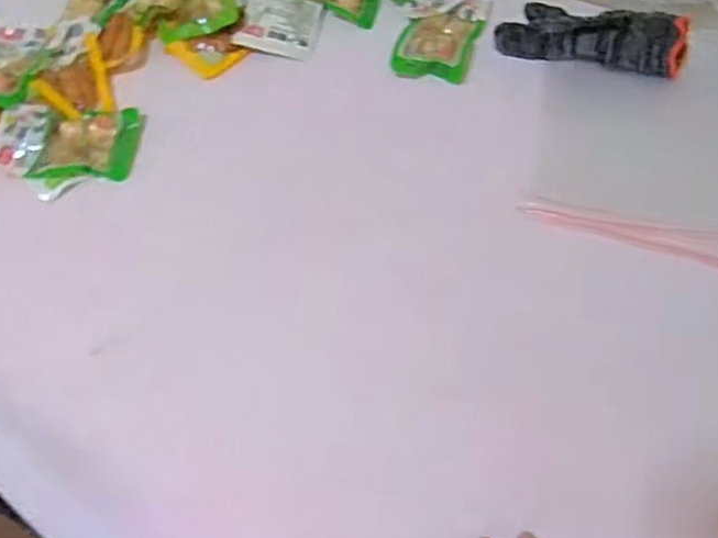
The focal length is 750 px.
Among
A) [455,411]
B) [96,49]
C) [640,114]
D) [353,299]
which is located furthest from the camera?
[96,49]

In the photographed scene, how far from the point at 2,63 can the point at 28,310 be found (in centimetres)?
25.6

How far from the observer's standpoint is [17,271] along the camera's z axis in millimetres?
627

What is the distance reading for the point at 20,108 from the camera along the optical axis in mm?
688

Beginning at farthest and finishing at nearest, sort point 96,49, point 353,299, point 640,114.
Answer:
point 96,49
point 640,114
point 353,299

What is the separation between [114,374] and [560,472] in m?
0.333

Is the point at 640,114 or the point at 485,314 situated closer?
the point at 485,314

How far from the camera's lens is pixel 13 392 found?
1.960ft

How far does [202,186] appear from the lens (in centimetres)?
65.2

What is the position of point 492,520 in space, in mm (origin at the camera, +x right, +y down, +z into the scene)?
(85, 160, 482)

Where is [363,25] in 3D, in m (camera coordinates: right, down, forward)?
(0.005, -0.249, 0.756)

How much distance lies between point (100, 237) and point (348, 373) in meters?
0.242

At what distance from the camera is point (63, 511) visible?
570mm

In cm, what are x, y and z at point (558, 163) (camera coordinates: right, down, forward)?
(16.6, -8.8, 61.0)

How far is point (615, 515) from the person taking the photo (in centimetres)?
45.8

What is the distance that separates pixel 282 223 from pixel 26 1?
1.378 feet

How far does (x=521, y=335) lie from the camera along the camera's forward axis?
20.76 inches

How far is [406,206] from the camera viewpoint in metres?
0.608

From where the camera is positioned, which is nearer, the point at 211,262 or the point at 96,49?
the point at 211,262

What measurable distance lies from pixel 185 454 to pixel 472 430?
20.7 cm

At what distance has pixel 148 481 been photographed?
0.560 m

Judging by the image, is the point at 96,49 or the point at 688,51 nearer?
the point at 688,51

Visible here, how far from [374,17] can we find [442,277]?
331mm
